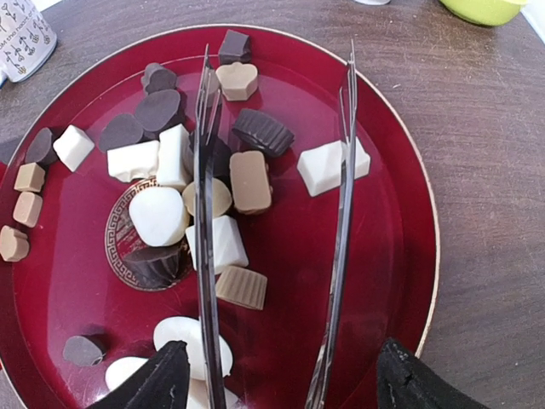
Someone facing the camera is told to glance toward the plate at (x=63, y=293). With 12 o'clock straight ahead, should they glance nearer 9 o'clock or 3 o'clock?
(A) 9 o'clock
(B) 3 o'clock
Answer:
(B)
Between saying the plate at (x=63, y=293) is on the photo's right and saying it is on the photo's left, which is the mistake, the first or the second?
(A) the first
(B) the second
Answer:
(A)
